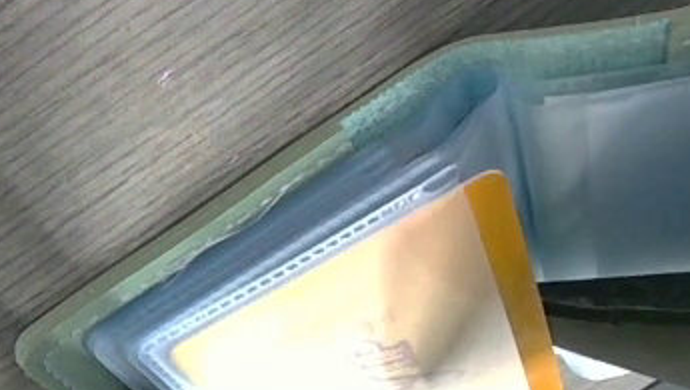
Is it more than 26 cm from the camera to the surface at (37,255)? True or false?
false

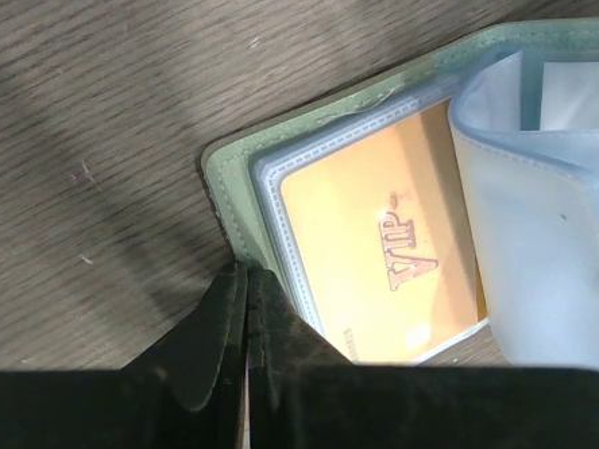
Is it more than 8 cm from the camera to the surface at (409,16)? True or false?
true

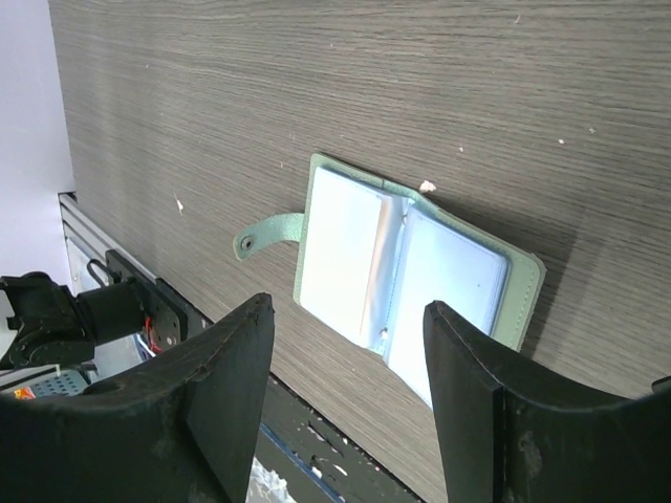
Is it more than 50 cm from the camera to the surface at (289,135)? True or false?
false

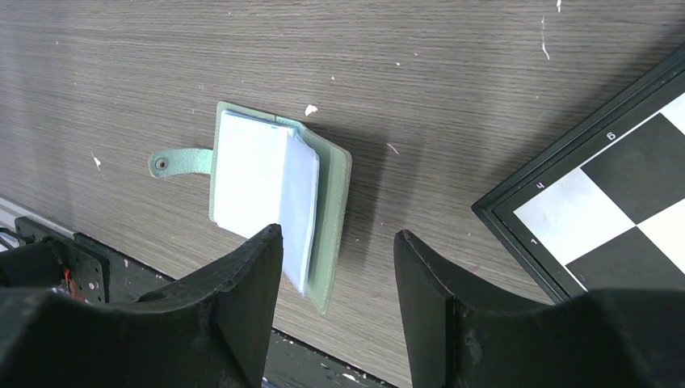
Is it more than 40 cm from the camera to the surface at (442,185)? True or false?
false

